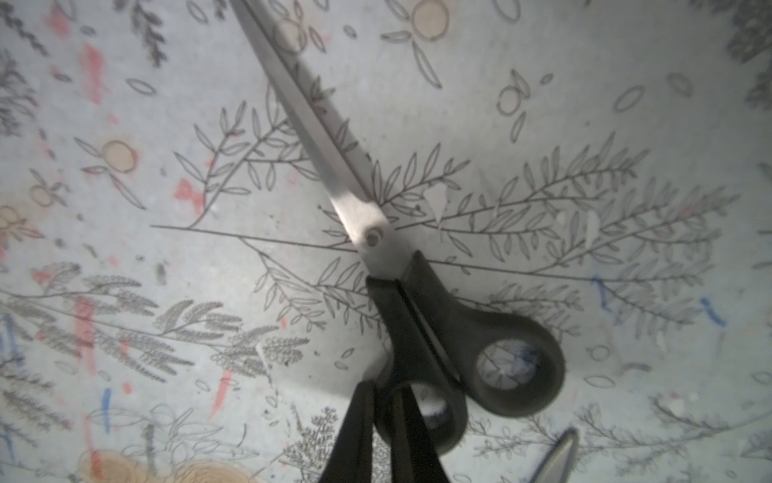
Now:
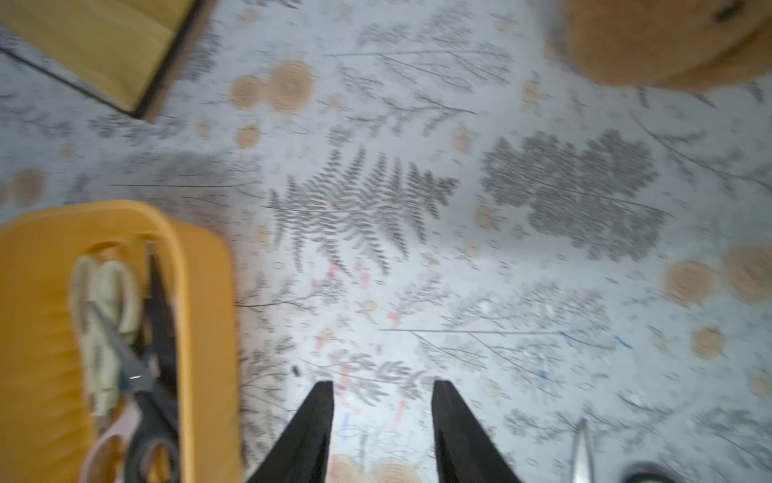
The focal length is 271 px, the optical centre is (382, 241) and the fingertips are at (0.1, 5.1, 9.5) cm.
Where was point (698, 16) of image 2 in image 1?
out of view
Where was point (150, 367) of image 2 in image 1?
out of view
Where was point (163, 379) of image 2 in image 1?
out of view
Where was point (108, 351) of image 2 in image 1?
out of view
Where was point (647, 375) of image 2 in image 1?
[720, 373]
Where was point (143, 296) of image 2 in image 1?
out of view
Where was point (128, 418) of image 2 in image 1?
out of view
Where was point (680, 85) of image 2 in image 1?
out of view
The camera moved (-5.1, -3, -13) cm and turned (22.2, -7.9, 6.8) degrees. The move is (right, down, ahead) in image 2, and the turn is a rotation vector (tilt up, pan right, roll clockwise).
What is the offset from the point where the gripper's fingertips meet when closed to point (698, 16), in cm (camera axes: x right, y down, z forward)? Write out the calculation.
In image 1: out of view, so can't triangulate
Depth by eye ≈ 13.6 cm
Right of the camera ≈ 15.9 cm
Down from the camera ≈ -10.6 cm
Offset = (right, down, depth) − fingertips = (15.9, -10.6, 13.6) − (0.1, 5.1, 9.5) = (15.8, -15.7, 4.1) cm
Between the fingers? no
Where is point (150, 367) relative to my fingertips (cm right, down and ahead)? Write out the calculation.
In image 1: out of view, so can't triangulate
Depth by eye ≈ 21.3 cm
Right of the camera ≈ -18.2 cm
Down from the camera ≈ 9.3 cm
Offset = (right, down, depth) − fingertips = (-18.2, 9.3, 21.3) − (0.1, 5.1, 9.5) = (-18.3, 4.2, 11.8) cm
Between the fingers? no
